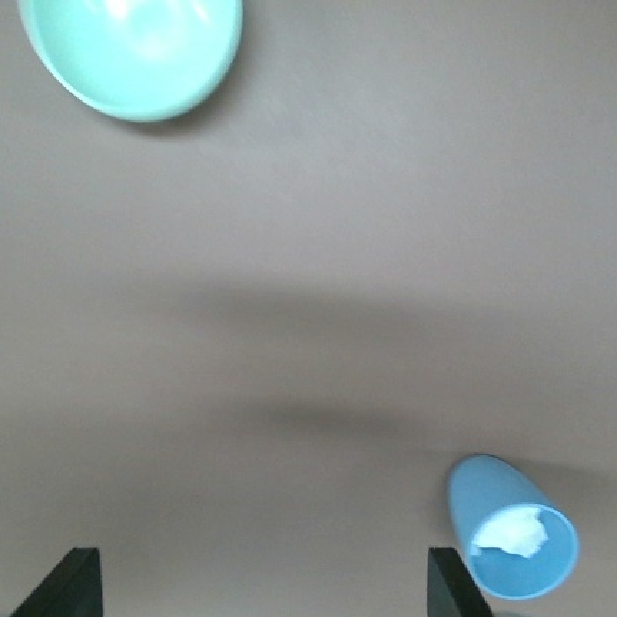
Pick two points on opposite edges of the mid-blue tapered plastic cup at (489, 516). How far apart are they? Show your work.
Real size ≈ 11.2 cm
Edge pixels: (451, 475), (555, 586)
Apparent size = √((555 − 451)² + (586 − 475)²) = 152 px
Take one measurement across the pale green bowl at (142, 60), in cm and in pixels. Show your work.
Real size ≈ 12.3 cm
Edge pixels: (42, 60), (232, 60)
Apparent size = 232 − 42 = 190 px
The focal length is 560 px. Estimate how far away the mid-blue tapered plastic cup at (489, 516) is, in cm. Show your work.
Depth = focal length × real size / apparent size = 560 × 11.2 / 152 = 41.3 cm
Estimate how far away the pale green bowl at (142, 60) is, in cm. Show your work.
Depth = focal length × real size / apparent size = 560 × 12.3 / 190 = 36.3 cm
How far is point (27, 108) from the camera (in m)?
0.41
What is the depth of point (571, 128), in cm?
41.4
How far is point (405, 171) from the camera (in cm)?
42.2
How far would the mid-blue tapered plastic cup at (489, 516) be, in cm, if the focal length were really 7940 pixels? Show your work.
Depth = focal length × real size / apparent size = 7940 × 11.2 / 152 = 585.1 cm
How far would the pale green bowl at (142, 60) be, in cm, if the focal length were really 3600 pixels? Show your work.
Depth = focal length × real size / apparent size = 3600 × 12.3 / 190 = 233.1 cm
